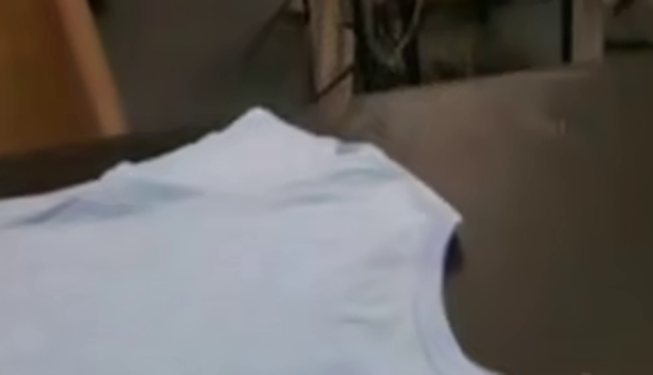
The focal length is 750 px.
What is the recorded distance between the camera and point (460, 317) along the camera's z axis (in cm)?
30.4

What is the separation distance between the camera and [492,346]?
0.291m

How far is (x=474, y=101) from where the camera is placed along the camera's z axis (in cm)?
43.1

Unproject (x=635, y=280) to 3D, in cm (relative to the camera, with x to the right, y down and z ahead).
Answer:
(12.4, 3.8, 31.3)

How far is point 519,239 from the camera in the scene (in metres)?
0.339

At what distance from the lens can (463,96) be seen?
437 millimetres

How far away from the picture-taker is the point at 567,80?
1.431 ft

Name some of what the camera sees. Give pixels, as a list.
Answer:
- T-shirt (39, 342)

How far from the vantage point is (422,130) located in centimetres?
41.5

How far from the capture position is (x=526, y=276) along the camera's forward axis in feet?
1.051

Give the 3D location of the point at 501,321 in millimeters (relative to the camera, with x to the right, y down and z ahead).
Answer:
(68, 53, 301)
